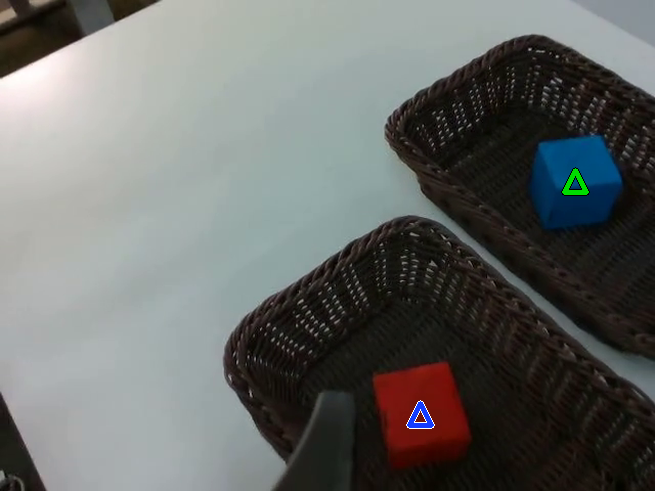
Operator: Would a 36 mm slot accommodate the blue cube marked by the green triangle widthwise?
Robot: no
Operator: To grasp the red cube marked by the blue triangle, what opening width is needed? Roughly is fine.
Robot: 51 mm
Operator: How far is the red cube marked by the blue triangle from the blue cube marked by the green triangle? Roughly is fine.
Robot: 217 mm
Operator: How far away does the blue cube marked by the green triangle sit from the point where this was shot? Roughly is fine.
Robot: 468 mm
